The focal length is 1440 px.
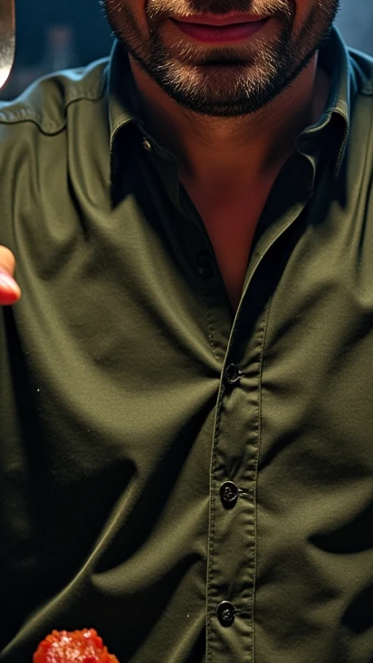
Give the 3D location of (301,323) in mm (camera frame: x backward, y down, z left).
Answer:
(-1655, -10, -132)

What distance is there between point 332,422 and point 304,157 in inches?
12.3

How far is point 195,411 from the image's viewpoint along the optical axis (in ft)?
5.33

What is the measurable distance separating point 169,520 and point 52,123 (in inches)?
21.4

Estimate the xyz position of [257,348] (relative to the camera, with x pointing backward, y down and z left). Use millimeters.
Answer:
(-1639, 19, -81)

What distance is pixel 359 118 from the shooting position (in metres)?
1.80

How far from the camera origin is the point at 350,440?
5.35ft

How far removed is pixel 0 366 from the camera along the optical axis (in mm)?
1700

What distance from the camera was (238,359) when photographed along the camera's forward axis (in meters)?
1.64

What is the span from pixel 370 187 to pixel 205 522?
455 millimetres

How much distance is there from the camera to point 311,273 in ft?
5.46

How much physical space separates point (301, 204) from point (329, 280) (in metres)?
0.10

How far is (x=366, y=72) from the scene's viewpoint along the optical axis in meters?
1.89

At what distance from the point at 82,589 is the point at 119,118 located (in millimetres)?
557

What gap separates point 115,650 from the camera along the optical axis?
166cm

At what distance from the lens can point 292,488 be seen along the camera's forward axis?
1.63m

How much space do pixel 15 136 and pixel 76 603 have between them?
0.59m

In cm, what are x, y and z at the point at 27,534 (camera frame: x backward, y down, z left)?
(-169, 23, 18)
